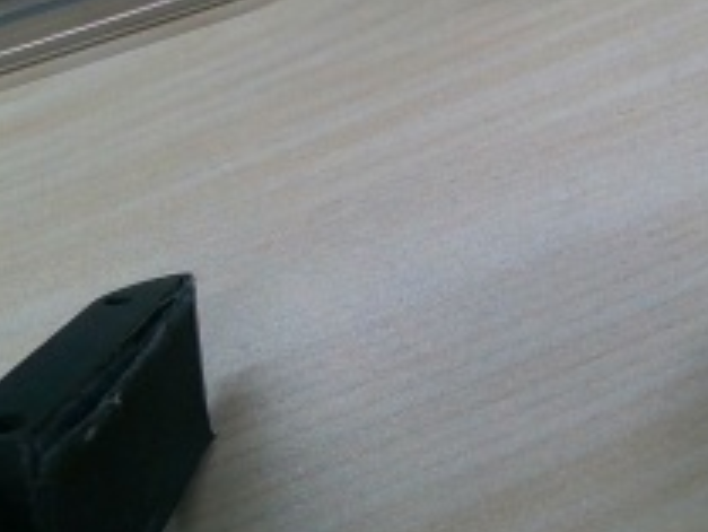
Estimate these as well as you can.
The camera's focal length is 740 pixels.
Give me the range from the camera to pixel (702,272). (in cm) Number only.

10.8

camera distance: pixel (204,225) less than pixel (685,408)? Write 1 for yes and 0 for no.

0

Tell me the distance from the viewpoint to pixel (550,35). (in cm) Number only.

13.5

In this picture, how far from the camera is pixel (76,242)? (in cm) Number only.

12.3

